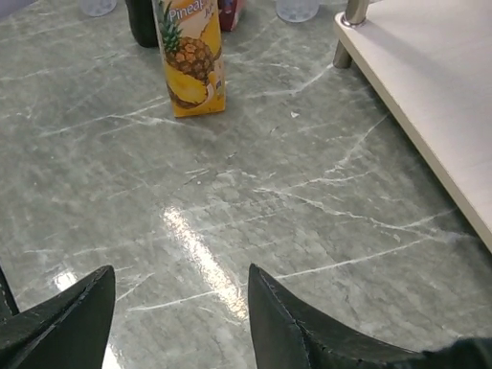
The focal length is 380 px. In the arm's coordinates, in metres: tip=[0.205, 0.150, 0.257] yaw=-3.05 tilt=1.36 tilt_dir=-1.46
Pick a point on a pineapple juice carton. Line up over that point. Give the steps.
Pineapple juice carton: pixel (189, 23)
Where the gripper would land: (220, 364)
Error right in the image ~ -0.014 m
Error up in the image ~ 0.315 m
Image right, in the arm's axes = (cos(yaw), sin(yaw)) = (cos(-3.05), sin(-3.05)) = (-0.996, -0.091)
Image up, in the arm's axes = (-sin(yaw), cos(yaw)) = (0.091, -0.996)
Move = error right * image right + error up * image up = -0.014 * (-0.996, -0.091) + 0.315 * (0.091, -0.996) = (0.043, -0.312) m
New position = tip + move = (0.205, 0.150) + (0.043, -0.312) = (0.248, -0.162) m
Distance to move = sqrt(0.043**2 + (-0.312)**2) = 0.315 m
Lined up before the move (within 0.02 m)? 0.315 >= 0.02, so no
